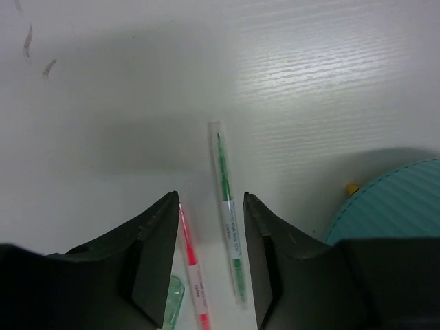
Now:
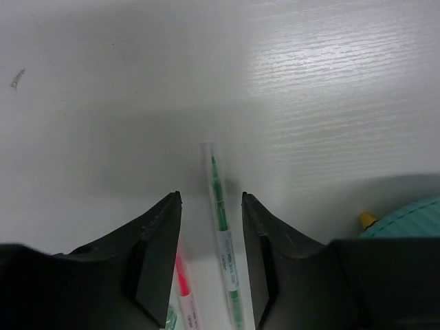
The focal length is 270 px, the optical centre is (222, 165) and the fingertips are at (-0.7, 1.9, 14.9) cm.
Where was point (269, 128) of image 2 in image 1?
[261, 123]
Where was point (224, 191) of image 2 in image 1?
[227, 164]
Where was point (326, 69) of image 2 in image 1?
[315, 70]
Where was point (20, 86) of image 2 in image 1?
[51, 75]
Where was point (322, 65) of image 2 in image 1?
[312, 67]
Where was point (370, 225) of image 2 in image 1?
[355, 192]
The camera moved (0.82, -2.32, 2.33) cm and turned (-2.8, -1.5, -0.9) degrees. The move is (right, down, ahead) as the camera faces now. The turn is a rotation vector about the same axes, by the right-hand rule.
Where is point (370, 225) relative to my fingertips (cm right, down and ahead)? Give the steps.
Same point in image 1: (355, 192)
Lens distortion: small
Corrected for the turn = (355, 192) rotated by (2.8, 1.5, 0.9) degrees = (363, 181)
Disparity in y = 181 − 225 = -44 px
Pixels from centre = 181 − 165 = 16 px
Depth = (focal length × move down − pixels from centre × move ahead) / disparity = (270 × (-2.32) − 16 × 2.33) / (-44) = (-626.4 − 37.28) / (-44) = -663.68 / (-44) = 15.1 cm
Right of the camera = (x − centre x) × depth / focal length = (370 − 222) × 15.1 / 270 = 8.3 cm
Down from the camera = (y − centre y) × depth / focal length = (225 − 165) × 15.1 / 270 = 3.4 cm
From the fingertips = (right, down, depth) − fingertips = (8.3, 3.4, 15.1) − (-0.7, 1.9, 14.9) = (9.0, 1.5, 0.2) cm
Between the fingers? no
